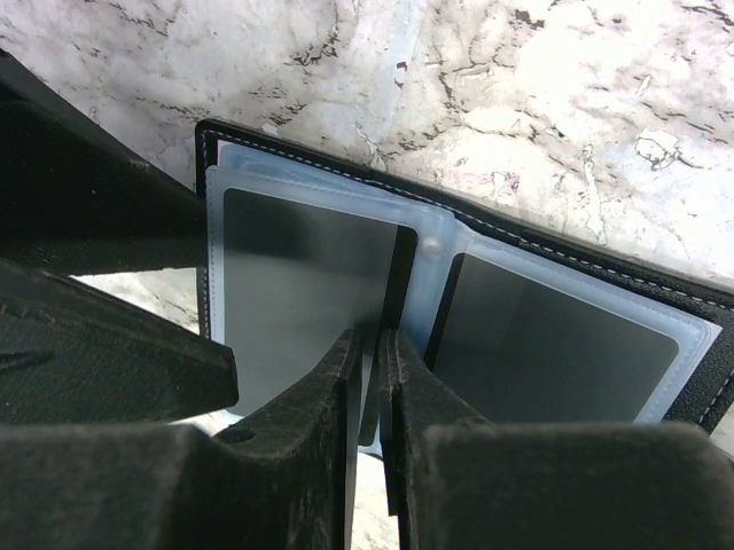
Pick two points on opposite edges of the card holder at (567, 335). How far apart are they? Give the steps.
True span ≈ 14.1 cm
Opposite edges: (209, 260), (715, 422)
Span in pixels = √((715 - 209)² + (422 - 260)²) = 531 px
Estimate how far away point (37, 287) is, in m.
0.084
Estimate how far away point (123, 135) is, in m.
0.171
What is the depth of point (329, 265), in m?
0.140
